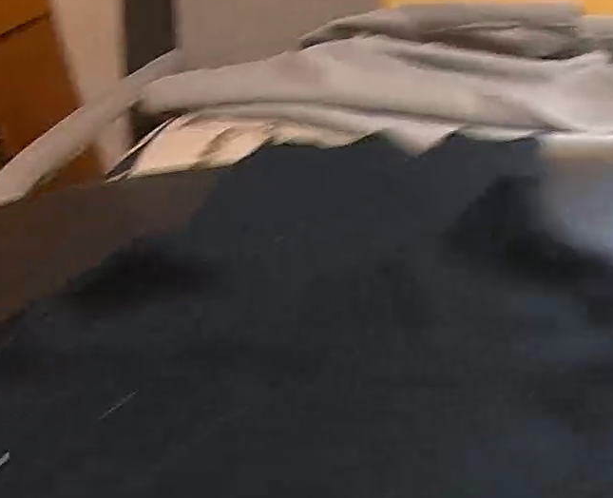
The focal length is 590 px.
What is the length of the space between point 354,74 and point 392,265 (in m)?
0.498

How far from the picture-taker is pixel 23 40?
122.3cm

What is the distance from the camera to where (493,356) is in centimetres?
18.8

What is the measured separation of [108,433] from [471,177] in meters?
0.217

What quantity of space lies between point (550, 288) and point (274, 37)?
80.7 cm

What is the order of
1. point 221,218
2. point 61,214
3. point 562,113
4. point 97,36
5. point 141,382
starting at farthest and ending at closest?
1. point 97,36
2. point 562,113
3. point 61,214
4. point 221,218
5. point 141,382

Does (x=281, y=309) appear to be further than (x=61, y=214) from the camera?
No

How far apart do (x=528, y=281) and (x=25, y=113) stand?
1.319m

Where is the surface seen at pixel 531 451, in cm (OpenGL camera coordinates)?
(6.5, -5.8, -15.2)

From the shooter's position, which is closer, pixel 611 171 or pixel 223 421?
pixel 223 421

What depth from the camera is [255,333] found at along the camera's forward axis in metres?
0.231

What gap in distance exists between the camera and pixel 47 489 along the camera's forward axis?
193 mm

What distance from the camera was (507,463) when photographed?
152 millimetres

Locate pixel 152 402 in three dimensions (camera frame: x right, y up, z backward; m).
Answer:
(-0.061, -0.055, -0.215)

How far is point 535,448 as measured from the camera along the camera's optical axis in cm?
15.3

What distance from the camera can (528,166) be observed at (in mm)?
314

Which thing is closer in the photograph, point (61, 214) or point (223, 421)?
point (223, 421)

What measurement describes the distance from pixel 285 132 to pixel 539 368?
0.553 m

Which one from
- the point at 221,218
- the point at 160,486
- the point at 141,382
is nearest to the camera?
the point at 160,486

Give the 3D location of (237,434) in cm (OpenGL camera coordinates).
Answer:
(-2.5, -6.1, -18.9)

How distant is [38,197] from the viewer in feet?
1.679

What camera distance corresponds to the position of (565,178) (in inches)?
12.53

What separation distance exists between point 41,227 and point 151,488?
324mm
